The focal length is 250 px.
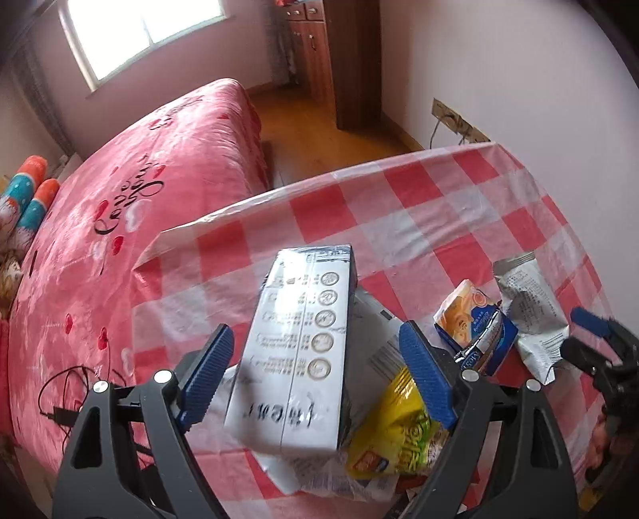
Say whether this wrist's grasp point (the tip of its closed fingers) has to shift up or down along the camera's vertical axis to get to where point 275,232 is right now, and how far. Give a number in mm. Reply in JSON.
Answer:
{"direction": "up", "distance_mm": 64}

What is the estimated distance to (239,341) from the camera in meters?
0.20

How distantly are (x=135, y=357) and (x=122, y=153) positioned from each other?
105.0cm

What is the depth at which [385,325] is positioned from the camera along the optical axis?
167 mm

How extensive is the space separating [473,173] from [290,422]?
336mm

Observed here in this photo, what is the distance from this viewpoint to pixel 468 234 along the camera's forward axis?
224 millimetres

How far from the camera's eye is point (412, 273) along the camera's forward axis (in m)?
0.21

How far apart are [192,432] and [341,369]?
0.573 feet

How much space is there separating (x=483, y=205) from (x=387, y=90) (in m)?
1.28

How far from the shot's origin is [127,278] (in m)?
0.38

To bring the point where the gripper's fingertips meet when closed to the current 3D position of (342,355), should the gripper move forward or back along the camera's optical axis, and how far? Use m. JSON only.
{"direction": "back", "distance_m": 0.021}

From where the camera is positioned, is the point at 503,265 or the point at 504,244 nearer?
the point at 503,265

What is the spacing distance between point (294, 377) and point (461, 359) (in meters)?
0.12

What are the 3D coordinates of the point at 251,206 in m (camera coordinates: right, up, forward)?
(-0.071, 0.060, 0.259)

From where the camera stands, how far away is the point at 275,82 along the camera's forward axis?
1.80m

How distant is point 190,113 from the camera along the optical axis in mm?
756

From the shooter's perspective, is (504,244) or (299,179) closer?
(504,244)

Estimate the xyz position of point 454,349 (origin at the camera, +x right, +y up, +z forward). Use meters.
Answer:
(0.111, -0.071, 0.164)

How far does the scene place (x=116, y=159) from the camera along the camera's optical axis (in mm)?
742

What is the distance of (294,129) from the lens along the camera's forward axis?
140.1 cm

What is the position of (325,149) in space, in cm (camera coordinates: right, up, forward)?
(5.3, 60.8, 124.9)

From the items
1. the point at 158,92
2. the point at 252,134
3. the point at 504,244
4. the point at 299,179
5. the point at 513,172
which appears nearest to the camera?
the point at 504,244

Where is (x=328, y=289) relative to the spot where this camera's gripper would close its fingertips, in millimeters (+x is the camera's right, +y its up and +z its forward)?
(8, 18, 10)

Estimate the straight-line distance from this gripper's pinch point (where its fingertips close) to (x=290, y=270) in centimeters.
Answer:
4.2

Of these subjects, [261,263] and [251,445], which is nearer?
[251,445]

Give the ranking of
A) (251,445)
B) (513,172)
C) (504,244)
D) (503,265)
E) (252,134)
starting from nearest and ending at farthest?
(251,445) < (503,265) < (504,244) < (513,172) < (252,134)

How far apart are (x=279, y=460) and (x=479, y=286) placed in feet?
0.73
